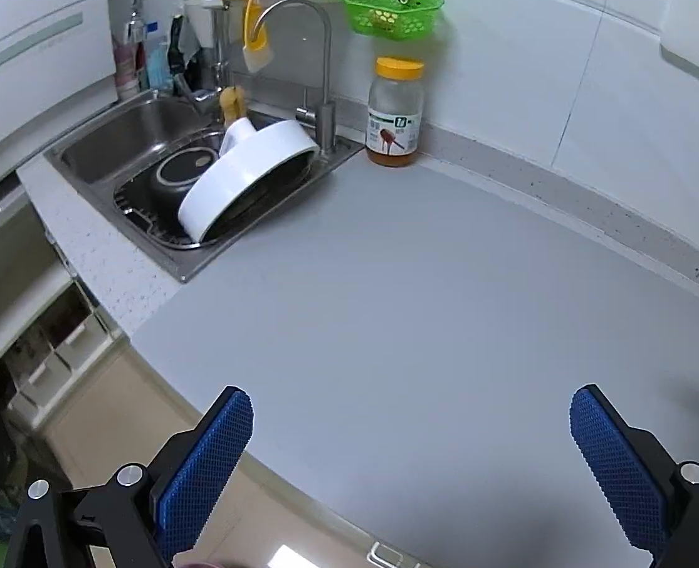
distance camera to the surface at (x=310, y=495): 28.9 centimetres
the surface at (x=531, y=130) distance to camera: 51.1 centimetres
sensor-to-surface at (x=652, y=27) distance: 29.5 centimetres
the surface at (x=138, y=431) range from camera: 112.2 centimetres
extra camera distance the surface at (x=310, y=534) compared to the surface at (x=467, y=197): 36.3 centimetres
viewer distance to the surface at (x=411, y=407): 34.3 centimetres
